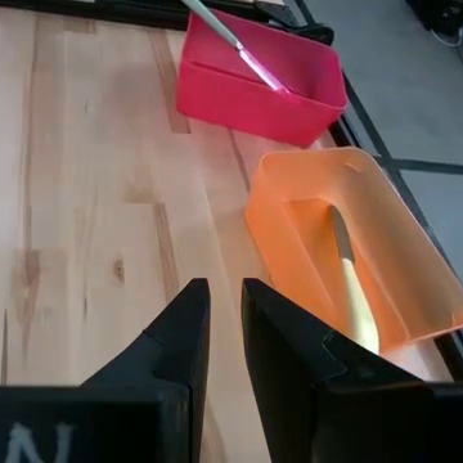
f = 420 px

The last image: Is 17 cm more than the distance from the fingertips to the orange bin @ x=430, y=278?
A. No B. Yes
A
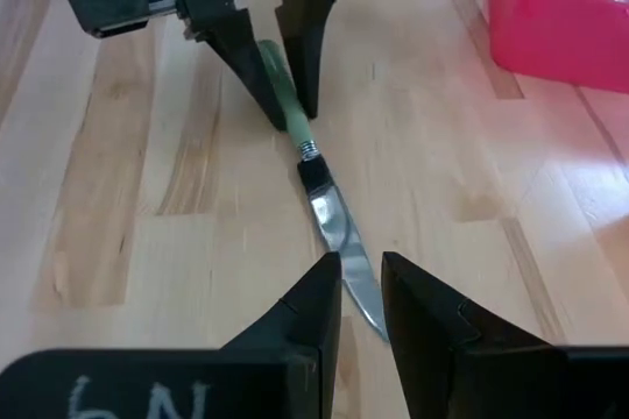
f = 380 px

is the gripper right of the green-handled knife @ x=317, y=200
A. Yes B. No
A
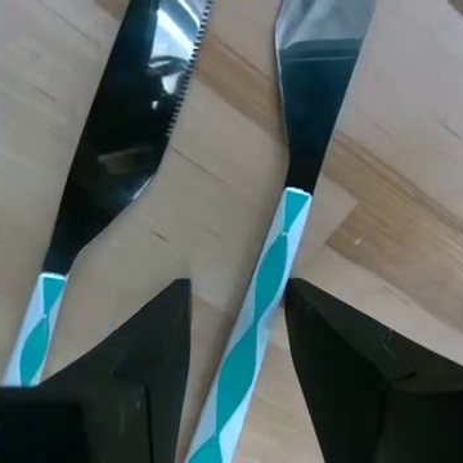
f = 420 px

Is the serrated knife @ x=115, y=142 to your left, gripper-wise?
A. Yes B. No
A
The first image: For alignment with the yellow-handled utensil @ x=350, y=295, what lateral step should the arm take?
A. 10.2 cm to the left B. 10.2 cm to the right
B
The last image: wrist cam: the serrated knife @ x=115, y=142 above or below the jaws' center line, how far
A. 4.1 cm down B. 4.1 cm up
B
